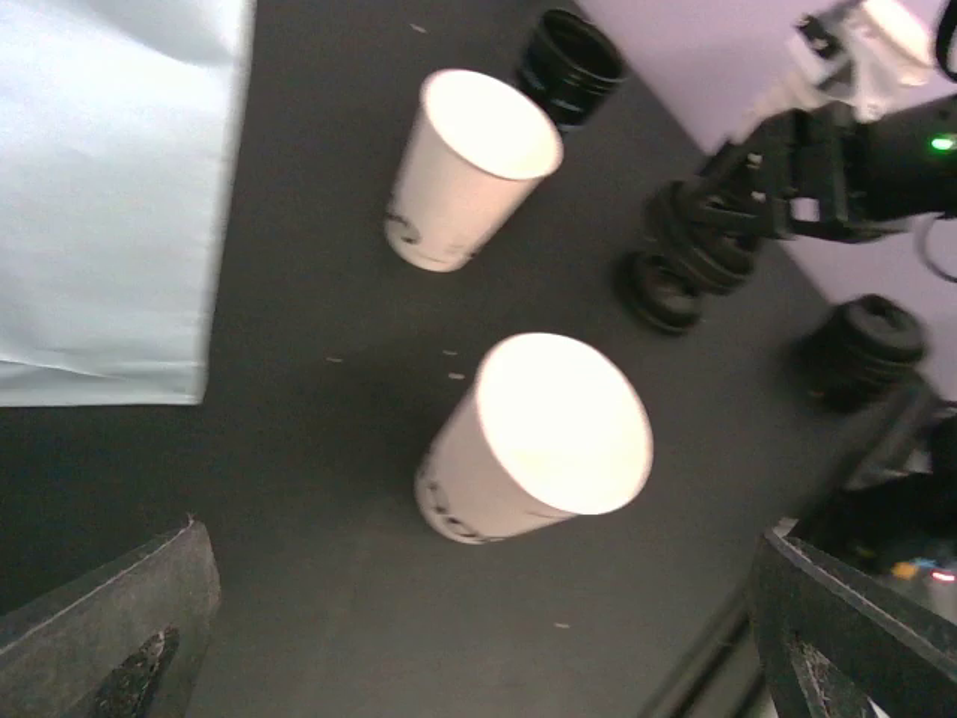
How long is the cup @ (483, 145) physically? -> 0.127 metres.
How wide is the cup @ (483, 145) where the fingers would close on it? -> 0.082 metres.
how far away is the cup @ (483, 145) from the camera in this shot -> 0.386 metres.
